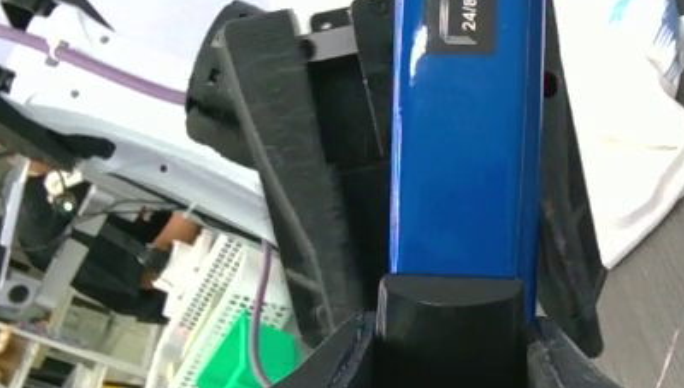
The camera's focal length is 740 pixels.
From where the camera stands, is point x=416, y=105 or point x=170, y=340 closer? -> point x=416, y=105
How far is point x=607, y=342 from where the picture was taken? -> 19.2 in
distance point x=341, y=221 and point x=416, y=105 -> 2.3 in
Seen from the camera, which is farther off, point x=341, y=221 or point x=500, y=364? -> point x=341, y=221
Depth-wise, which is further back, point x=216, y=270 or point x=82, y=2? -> point x=216, y=270
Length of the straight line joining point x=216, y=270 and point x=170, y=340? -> 5.6 in
